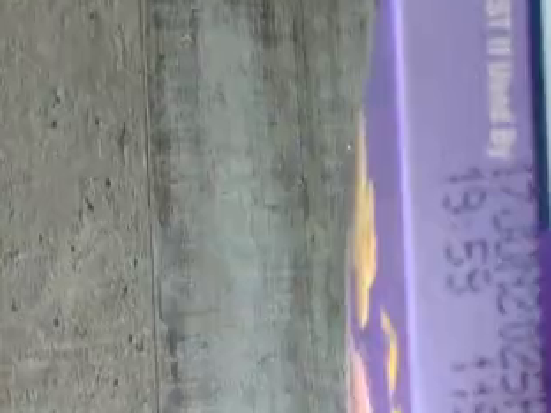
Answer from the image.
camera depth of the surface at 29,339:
14.9 in
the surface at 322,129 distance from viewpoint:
15.1 in
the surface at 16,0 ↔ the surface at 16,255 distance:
3.6 in
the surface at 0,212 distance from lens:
15.1 in
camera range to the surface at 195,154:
15.1 in
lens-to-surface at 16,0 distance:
15.4 in
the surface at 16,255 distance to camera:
15.0 in
